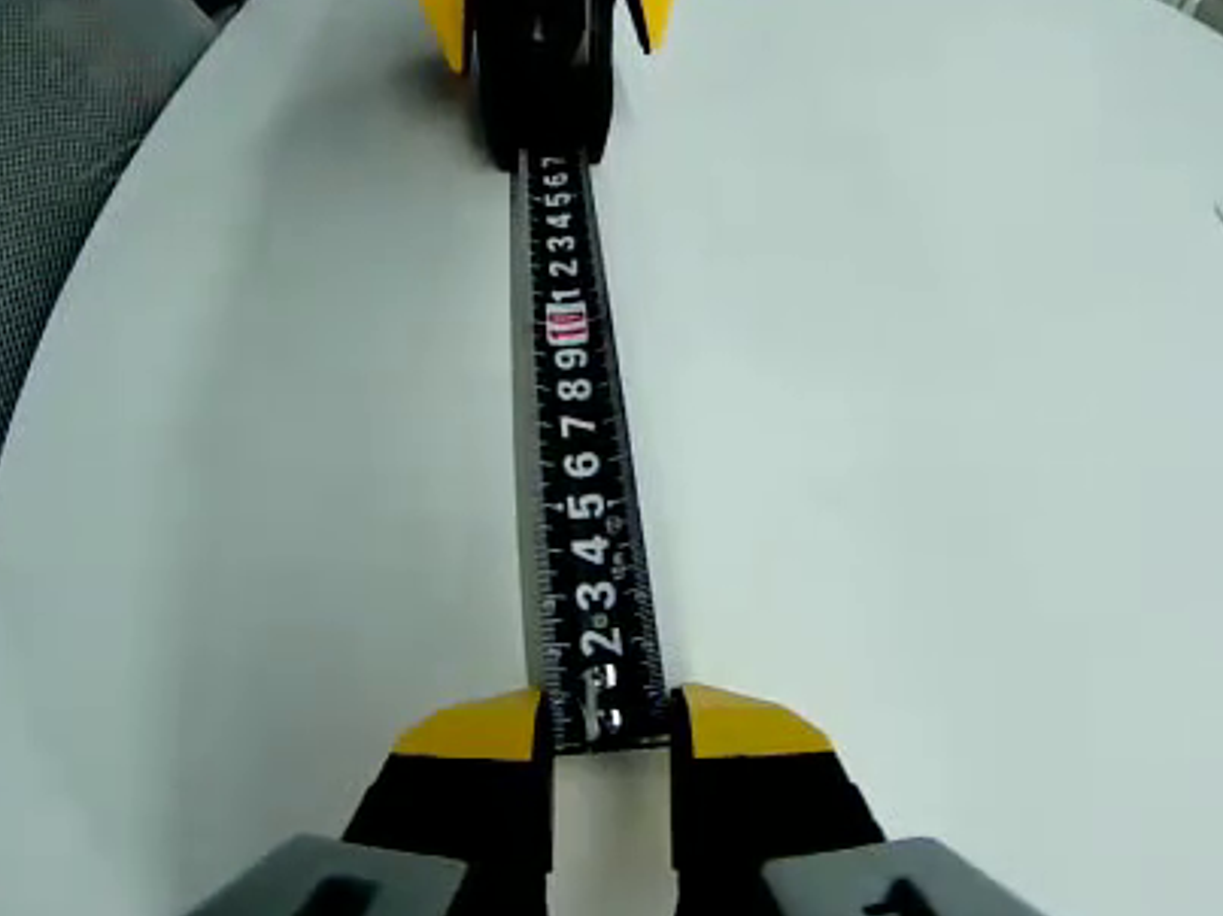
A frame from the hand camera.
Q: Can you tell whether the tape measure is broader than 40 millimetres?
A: no
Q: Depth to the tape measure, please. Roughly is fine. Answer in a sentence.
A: The depth is 120 millimetres.
